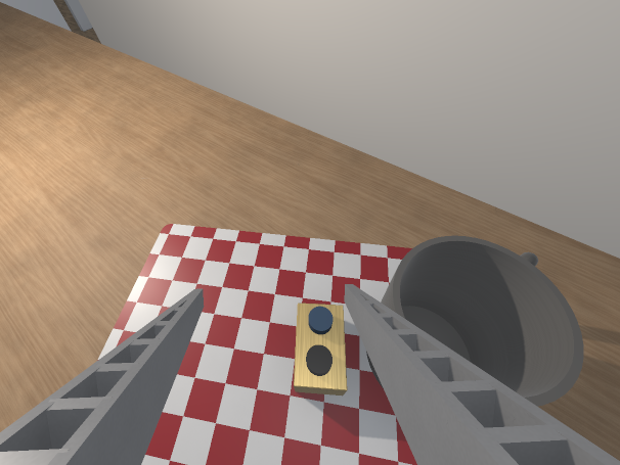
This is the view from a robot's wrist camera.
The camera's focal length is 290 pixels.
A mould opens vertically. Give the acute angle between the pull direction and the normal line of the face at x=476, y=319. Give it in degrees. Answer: approximately 89 degrees
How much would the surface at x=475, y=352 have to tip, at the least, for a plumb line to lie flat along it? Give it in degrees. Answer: approximately 2 degrees
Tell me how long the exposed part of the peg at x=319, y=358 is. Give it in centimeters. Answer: approximately 1.1 centimetres
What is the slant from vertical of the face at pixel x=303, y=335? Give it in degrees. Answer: approximately 90 degrees
